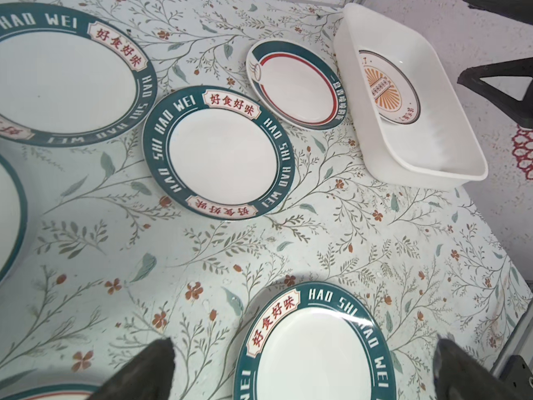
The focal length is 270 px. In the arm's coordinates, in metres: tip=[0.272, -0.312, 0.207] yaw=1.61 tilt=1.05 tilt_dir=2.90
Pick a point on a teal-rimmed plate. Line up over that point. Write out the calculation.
Teal-rimmed plate: at (313, 387)
Where the gripper would land: (212, 360)
Error right in the image ≈ 0.107 m
Error up in the image ≈ -0.024 m
Image right, in the arm's axes = (cos(yaw), sin(yaw)) = (cos(1.61), sin(1.61)) = (-0.039, 0.999)
Image up, in the arm's axes = (-sin(yaw), cos(yaw)) = (-0.999, -0.039)
Move = error right × image right + error up × image up = 0.107 × (-0.039, 0.999) + (-0.024) × (-0.999, -0.039) = (0.020, 0.108) m
Target = tip + move = (0.272, -0.312) + (0.020, 0.108) = (0.292, -0.204) m
Distance to move = √(0.020² + 0.108²) = 0.110 m
Already lined up (within 0.02 m)? 0.110 ≥ 0.02, so no
